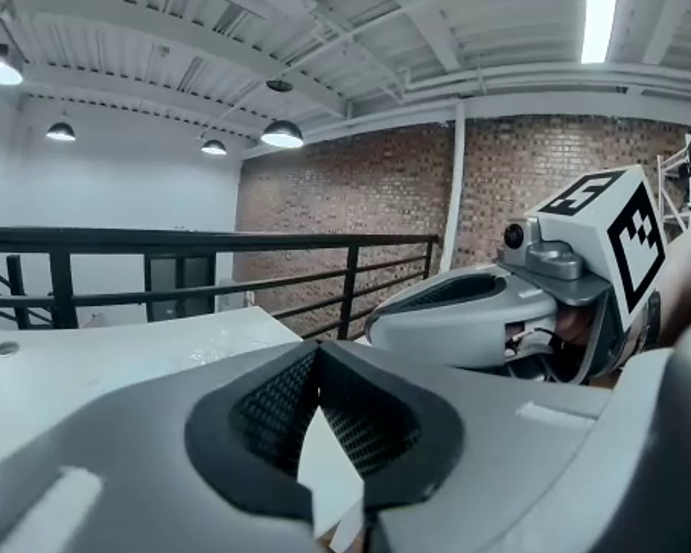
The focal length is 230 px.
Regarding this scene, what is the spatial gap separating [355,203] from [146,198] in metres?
5.059

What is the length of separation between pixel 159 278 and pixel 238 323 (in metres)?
6.753

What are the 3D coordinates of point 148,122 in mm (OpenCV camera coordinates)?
(-4661, -3450, 3480)

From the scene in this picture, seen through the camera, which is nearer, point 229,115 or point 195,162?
point 229,115

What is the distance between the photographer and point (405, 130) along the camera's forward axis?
2781 millimetres

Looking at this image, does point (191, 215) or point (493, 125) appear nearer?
point (493, 125)

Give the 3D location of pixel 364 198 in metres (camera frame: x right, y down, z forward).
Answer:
(0.307, -1.175, 3.382)

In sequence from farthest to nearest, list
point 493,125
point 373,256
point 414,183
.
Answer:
point 373,256 → point 414,183 → point 493,125

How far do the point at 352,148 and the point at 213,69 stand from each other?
2554 millimetres

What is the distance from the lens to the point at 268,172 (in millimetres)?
5017

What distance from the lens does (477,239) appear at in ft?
8.156

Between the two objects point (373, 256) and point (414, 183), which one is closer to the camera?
point (414, 183)

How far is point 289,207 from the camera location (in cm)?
457.9

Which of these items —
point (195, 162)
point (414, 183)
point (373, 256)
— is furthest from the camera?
point (195, 162)

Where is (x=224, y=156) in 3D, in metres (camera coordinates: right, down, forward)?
(-3.444, -3.347, 5.399)

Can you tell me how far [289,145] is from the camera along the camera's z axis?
2594mm

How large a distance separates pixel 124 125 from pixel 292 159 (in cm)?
419.9

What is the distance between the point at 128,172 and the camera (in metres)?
3.601

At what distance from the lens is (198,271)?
6195mm

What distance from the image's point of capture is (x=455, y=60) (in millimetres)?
1567

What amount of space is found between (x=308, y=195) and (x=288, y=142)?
1734mm

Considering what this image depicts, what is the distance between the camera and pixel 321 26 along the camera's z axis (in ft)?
4.146

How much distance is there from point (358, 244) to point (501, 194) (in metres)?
1.919
